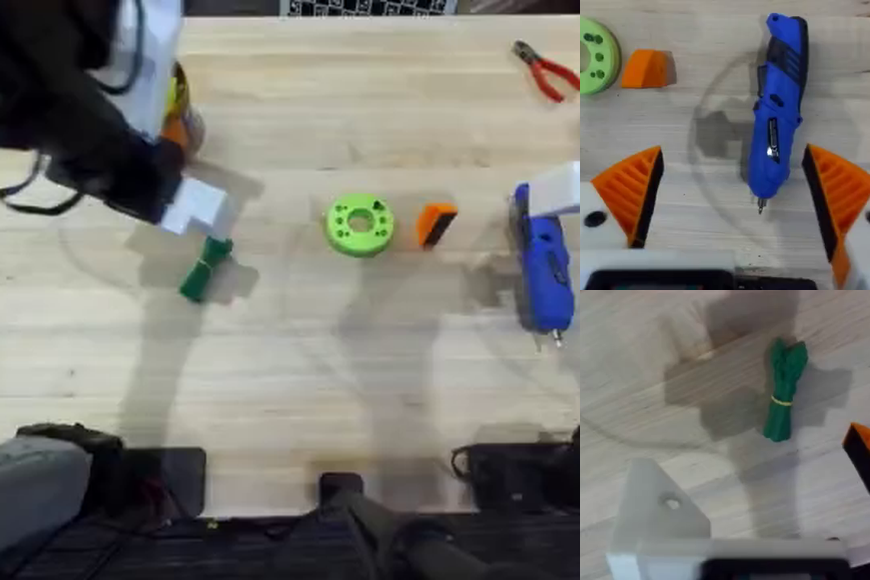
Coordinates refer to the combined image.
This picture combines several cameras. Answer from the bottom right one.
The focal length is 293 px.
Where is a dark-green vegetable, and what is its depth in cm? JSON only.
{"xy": [784, 391], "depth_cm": 26.9}
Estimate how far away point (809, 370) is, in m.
0.286
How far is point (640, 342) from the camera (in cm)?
27.7
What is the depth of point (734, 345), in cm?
27.8
